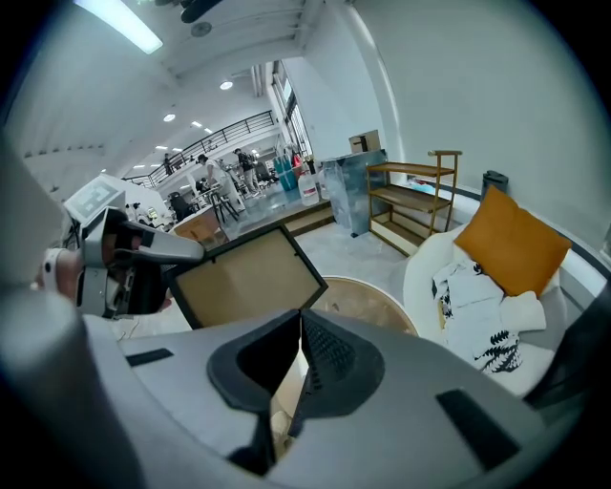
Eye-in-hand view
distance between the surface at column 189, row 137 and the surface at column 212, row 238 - 658 centimeters
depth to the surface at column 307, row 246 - 161 centimeters
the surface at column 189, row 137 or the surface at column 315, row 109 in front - the surface at column 315, row 109
